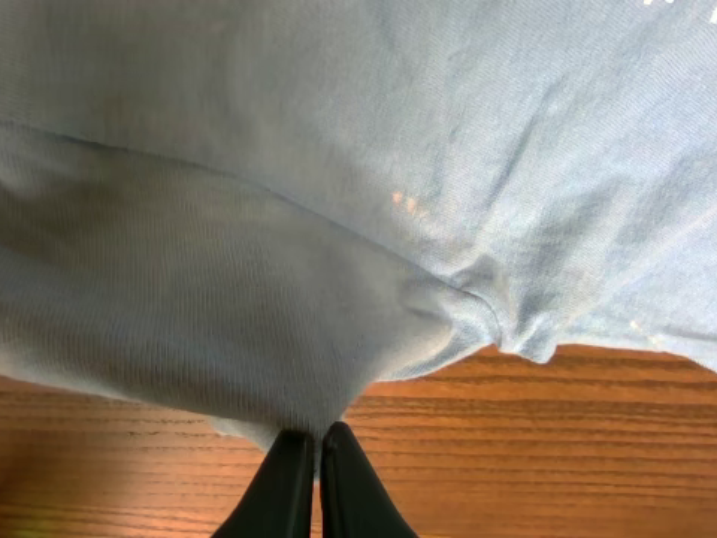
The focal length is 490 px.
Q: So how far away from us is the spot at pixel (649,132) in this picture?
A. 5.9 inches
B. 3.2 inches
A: A
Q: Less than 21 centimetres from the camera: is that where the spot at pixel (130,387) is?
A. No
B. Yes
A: B
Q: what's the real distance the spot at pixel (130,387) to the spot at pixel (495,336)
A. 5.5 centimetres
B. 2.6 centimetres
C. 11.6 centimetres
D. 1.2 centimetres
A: C
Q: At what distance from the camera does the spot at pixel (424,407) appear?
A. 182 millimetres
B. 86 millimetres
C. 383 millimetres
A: A
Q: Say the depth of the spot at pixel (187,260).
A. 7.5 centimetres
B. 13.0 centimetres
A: B
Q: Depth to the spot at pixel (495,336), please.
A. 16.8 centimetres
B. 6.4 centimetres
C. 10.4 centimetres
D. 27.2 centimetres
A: A
